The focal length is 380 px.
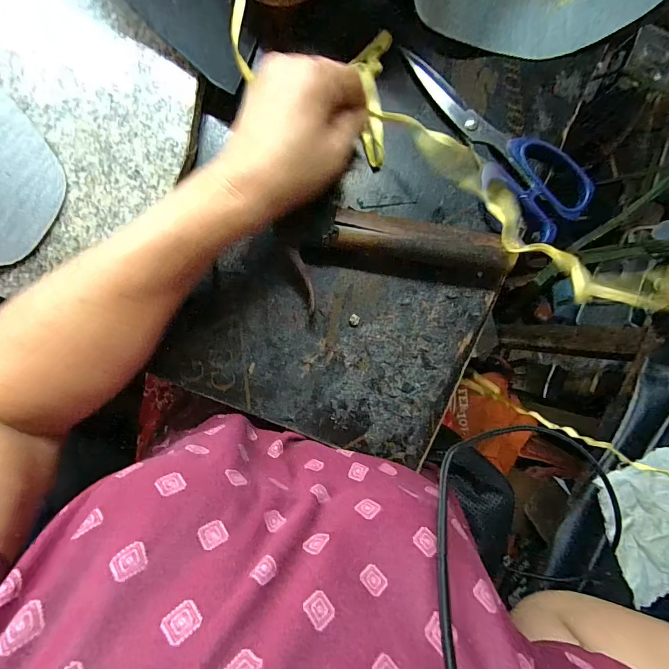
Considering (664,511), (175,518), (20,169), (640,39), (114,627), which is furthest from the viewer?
(640,39)

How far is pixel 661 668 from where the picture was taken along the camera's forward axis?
0.23 meters

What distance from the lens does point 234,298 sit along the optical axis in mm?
298

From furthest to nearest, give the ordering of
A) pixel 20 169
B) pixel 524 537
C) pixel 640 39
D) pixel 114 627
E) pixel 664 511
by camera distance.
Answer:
pixel 640 39 → pixel 524 537 → pixel 664 511 → pixel 20 169 → pixel 114 627

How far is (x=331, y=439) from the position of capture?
0.30m

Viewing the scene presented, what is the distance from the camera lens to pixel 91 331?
211mm

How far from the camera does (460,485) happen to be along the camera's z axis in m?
0.37

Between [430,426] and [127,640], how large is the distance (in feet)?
0.80

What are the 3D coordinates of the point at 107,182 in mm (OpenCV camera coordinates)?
(-162, -107, 267)

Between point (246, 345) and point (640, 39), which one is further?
point (640, 39)

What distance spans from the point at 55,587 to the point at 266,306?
209 millimetres

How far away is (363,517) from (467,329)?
0.575ft

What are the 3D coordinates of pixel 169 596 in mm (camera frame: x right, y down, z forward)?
(-69, 109, 148)

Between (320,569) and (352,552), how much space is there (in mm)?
21

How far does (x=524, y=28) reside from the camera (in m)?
0.32

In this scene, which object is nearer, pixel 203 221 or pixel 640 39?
pixel 203 221

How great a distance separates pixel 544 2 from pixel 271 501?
1.387 feet

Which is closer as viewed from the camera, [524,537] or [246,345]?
[246,345]

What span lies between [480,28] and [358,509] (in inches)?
14.00

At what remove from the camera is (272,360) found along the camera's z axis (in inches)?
11.78

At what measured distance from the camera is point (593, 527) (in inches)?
17.45

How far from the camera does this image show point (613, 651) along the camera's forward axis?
25.5cm

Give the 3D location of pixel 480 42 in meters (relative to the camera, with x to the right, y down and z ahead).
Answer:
(0.111, -0.223, 0.312)
